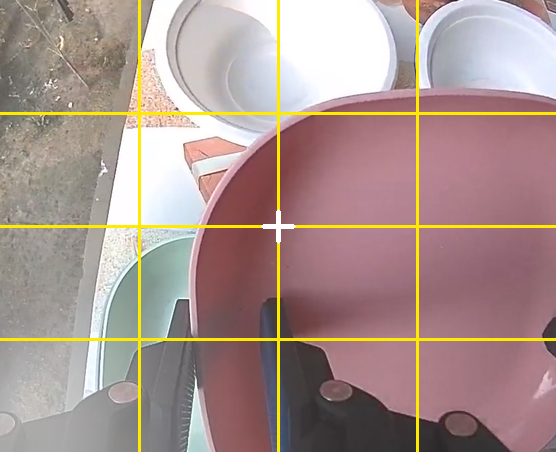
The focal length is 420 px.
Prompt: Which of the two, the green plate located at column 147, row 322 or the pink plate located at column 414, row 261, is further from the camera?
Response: green plate

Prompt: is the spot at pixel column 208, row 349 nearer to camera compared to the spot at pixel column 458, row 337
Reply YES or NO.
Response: YES

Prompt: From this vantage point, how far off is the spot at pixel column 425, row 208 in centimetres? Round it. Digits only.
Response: 13

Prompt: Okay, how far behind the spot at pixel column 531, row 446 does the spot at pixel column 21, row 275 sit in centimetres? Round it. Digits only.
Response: 94

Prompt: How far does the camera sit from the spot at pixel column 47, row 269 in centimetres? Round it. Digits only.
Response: 108

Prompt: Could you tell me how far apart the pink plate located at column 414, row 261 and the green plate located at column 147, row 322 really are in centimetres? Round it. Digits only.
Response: 15

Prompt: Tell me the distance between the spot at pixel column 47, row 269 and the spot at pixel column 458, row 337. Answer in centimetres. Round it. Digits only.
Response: 119

